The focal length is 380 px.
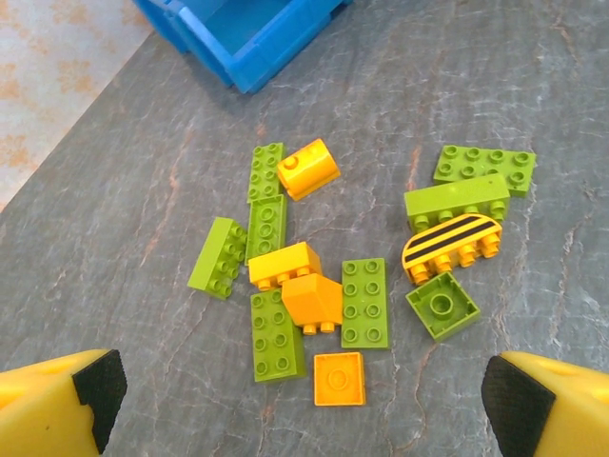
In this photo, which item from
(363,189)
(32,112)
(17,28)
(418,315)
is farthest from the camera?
(32,112)

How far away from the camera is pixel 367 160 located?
1.068ft

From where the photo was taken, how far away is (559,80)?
0.29m

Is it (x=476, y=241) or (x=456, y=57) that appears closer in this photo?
(x=476, y=241)

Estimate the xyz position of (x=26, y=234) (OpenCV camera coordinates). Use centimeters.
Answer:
(-35.8, 0.7, 48.5)

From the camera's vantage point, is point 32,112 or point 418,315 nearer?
point 418,315

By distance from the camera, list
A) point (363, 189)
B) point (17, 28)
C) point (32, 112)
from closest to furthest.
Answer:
point (363, 189) < point (17, 28) < point (32, 112)

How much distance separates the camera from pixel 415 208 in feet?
0.83

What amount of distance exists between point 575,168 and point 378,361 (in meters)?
0.19

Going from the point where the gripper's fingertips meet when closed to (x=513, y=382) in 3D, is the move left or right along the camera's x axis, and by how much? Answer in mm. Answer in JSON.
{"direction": "right", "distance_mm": 46}

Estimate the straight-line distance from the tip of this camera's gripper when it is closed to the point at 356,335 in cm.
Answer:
16.3

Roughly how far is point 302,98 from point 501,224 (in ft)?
0.77

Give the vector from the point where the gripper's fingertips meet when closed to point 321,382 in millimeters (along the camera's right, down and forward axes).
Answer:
(13, 66, 152)

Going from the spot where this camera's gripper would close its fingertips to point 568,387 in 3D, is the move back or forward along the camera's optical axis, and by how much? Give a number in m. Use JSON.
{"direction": "back", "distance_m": 0.023}

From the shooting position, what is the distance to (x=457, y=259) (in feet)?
0.81

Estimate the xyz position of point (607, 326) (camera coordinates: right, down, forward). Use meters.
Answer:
(0.175, 0.055, 0.211)

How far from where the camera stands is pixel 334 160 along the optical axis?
13.35 inches

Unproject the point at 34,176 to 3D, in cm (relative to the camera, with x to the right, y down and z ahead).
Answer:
(-38.9, -7.7, 54.3)

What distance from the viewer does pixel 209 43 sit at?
1.179 feet

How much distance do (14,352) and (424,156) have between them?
456mm

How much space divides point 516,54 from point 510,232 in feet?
0.55

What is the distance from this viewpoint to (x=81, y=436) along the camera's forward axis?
77 mm

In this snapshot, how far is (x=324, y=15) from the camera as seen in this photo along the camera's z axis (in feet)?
1.32

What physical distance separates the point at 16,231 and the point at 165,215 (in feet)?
0.84

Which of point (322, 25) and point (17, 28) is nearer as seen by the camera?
point (322, 25)

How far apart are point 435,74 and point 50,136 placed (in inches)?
21.43

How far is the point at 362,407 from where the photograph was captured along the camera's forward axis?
0.791 feet
